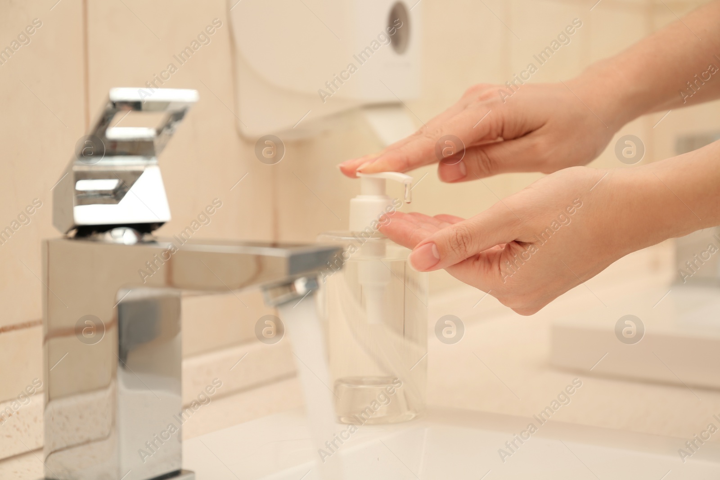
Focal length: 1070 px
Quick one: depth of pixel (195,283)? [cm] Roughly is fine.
about 52 cm

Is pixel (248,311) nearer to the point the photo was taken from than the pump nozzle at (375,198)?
no

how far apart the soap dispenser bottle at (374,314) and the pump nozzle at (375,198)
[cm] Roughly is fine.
about 8 cm

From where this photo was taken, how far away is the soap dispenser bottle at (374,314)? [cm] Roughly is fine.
about 70 cm

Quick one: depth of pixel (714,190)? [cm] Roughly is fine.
about 65 cm

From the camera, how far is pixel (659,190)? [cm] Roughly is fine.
about 65 cm

